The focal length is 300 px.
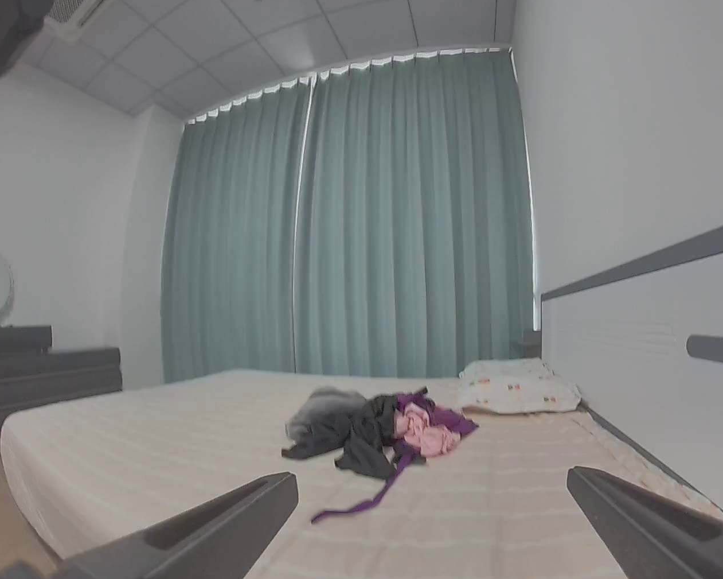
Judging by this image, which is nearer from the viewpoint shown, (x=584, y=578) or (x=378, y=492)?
(x=584, y=578)

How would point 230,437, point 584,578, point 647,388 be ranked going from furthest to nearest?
point 230,437, point 647,388, point 584,578

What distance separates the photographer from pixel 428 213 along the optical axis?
1.990m

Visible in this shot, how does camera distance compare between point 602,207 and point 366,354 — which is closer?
point 602,207

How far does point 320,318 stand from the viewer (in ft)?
7.216

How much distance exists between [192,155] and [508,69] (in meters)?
3.039

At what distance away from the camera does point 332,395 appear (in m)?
0.848

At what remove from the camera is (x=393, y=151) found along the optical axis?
2126 mm

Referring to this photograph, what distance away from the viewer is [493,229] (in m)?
1.837

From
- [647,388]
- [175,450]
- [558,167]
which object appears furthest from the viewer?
[558,167]

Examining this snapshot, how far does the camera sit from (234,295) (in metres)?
2.506

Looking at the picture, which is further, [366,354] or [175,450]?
[366,354]

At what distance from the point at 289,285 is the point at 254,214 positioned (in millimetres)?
720

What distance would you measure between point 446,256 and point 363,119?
129.9cm

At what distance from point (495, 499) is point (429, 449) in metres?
0.223

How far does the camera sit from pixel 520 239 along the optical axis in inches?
69.64

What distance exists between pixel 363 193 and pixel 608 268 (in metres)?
1.765

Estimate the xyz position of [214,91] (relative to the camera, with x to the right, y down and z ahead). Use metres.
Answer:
(-1.508, -1.946, 2.613)

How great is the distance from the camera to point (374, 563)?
0.294 m

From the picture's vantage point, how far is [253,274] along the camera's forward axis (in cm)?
244.7

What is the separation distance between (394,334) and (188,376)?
82.25 inches

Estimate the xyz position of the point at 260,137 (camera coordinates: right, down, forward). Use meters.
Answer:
(-0.944, -1.368, 2.582)

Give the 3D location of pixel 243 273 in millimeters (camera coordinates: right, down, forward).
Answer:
(-990, -145, 2487)
